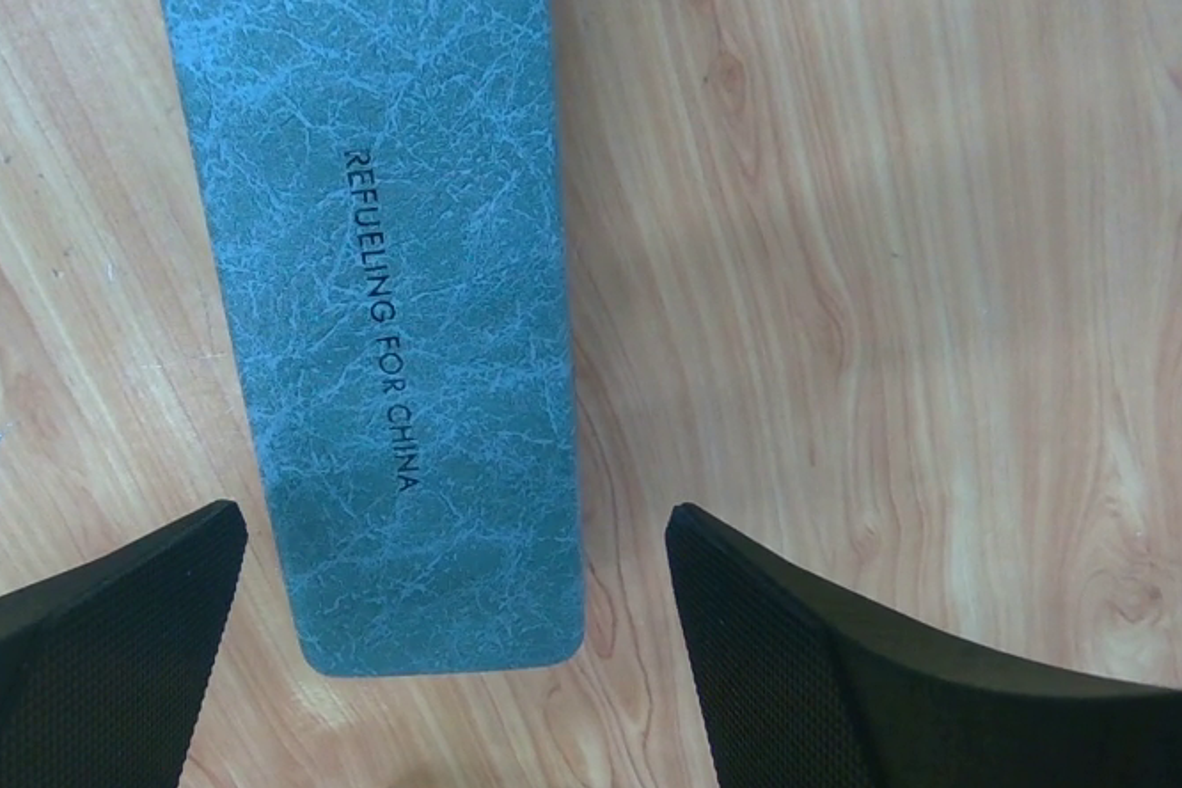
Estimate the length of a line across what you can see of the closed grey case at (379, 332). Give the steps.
Actual size ~ 6.4 cm
Edge pixels: (235, 342), (570, 319)
Size in pixels = sqrt((570 - 235)**2 + (342 - 319)**2) = 336 px
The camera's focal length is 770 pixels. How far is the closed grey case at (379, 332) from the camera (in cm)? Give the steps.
Depth = focal length * actual size / size in pixels = 770 * 6.4 / 336 = 14.7 cm
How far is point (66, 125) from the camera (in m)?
0.166
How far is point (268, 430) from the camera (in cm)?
15.4
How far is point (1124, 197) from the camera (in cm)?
16.9
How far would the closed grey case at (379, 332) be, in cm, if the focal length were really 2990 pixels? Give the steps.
Depth = focal length * actual size / size in pixels = 2990 * 6.4 / 336 = 57.0 cm
